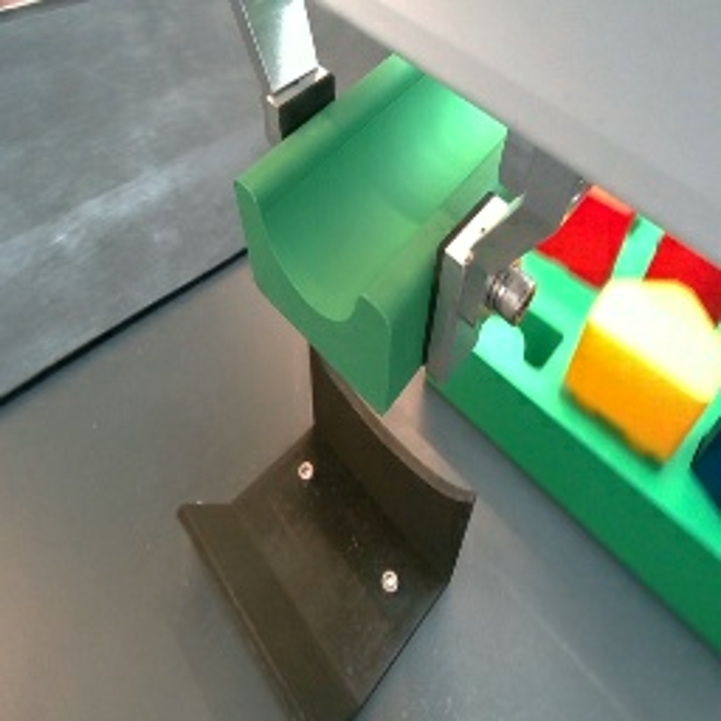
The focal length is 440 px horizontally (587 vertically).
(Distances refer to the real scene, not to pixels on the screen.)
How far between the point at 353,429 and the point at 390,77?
0.157 m

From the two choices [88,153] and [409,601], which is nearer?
[409,601]

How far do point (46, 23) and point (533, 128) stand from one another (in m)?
0.441

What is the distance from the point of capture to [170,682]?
232mm

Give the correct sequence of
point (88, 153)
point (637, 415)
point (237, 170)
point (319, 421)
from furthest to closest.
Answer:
1. point (237, 170)
2. point (88, 153)
3. point (319, 421)
4. point (637, 415)

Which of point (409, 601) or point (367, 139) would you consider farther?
point (409, 601)

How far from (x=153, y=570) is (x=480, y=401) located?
0.743 feet

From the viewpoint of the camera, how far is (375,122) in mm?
156

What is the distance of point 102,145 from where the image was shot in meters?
0.369

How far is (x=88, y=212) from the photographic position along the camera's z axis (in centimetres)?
35.9

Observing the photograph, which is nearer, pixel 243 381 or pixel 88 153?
pixel 243 381

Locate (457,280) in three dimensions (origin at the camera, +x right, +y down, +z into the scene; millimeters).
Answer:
(26, -15, 107)

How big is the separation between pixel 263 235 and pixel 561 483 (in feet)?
0.766

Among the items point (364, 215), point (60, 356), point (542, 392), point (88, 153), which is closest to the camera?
point (364, 215)

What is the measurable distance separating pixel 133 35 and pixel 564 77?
1.443ft

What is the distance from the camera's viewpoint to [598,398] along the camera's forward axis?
0.251 m

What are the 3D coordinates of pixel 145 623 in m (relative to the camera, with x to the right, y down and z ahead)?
(-0.118, 0.113, 0.248)

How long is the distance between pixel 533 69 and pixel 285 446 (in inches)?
10.55

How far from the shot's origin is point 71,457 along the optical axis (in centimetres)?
30.4

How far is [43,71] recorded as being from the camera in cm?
35.5

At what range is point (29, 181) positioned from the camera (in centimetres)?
34.3

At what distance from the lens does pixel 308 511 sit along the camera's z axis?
278mm

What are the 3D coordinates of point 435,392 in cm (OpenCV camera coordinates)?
(6.3, 1.9, 33.8)
